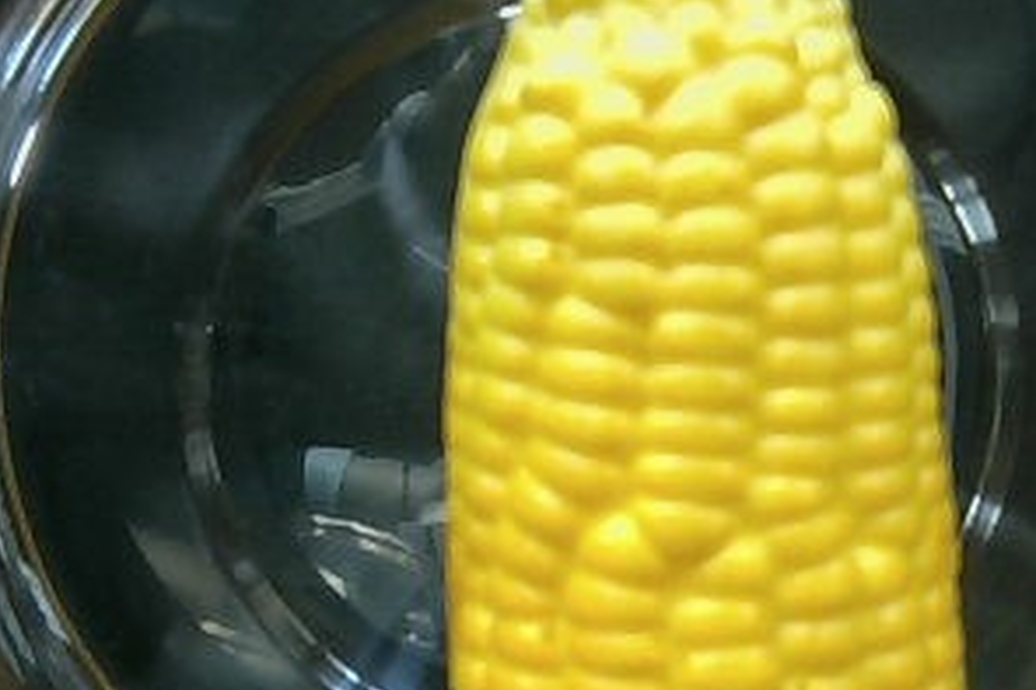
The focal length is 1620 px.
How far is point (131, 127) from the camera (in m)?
0.238
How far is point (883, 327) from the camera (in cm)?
12.7
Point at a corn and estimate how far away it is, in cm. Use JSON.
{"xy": [698, 481], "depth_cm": 12.4}
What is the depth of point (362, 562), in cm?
26.5
